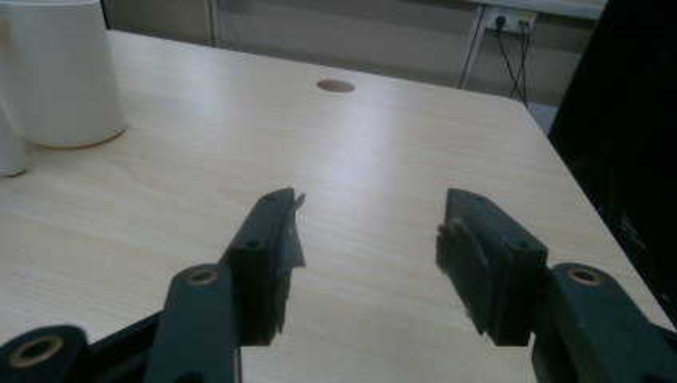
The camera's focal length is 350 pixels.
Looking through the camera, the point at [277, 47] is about 1686 mm away.
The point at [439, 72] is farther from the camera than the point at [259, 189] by 1404 mm.
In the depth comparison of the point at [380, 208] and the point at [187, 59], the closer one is the point at [380, 208].
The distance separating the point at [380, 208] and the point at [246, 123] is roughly 169 mm.
